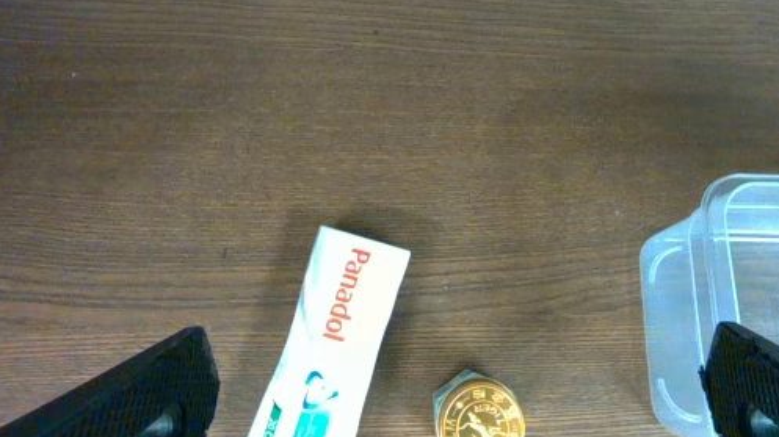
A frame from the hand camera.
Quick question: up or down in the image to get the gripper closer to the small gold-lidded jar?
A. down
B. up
A.
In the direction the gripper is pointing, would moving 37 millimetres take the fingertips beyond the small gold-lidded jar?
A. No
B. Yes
A.
